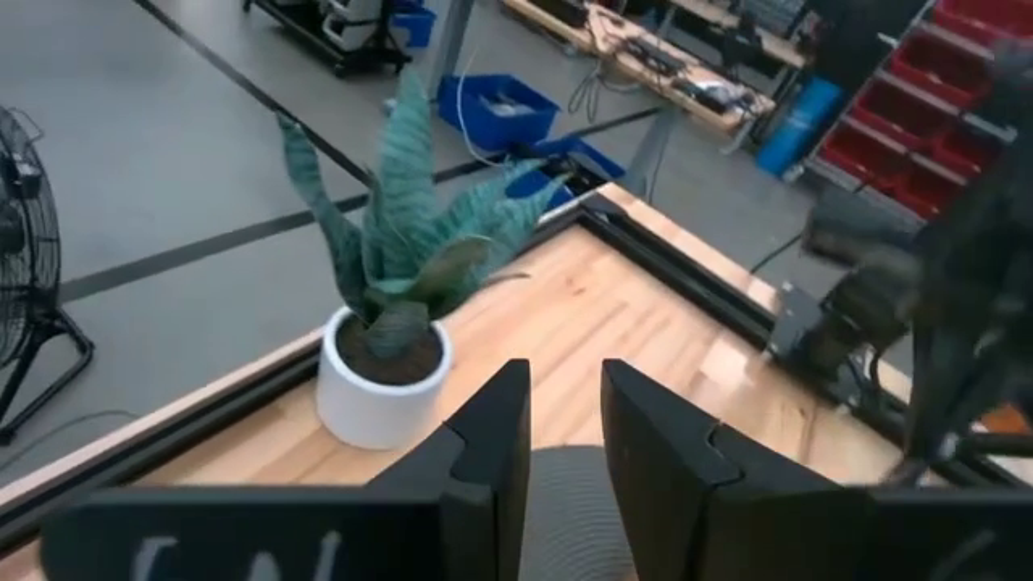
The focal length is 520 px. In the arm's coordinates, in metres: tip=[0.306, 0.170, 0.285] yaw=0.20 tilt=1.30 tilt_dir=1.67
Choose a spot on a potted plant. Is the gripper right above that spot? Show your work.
Potted plant: at (384, 307)
Where the gripper would land: below the image
Error right in the image ≈ -0.051 m
Error up in the image ≈ 0.189 m
Image right, in the arm's axes = (cos(yaw), sin(yaw)) = (cos(0.20), sin(0.20)) = (0.980, 0.199)
Image up, in the arm's axes = (-sin(yaw), cos(yaw)) = (-0.199, 0.980)
Move = error right × image right + error up × image up = -0.051 × (0.980, 0.199) + 0.189 × (-0.199, 0.980) = (-0.088, 0.175) m
Goal = tip + move = (0.306, 0.170) + (-0.088, 0.175) = (0.218, 0.345) m
Length of the move = √((-0.088)² + 0.175²) = 0.196 m
Lined up (within 0.02 m)? 0.196 ≥ 0.02, so no
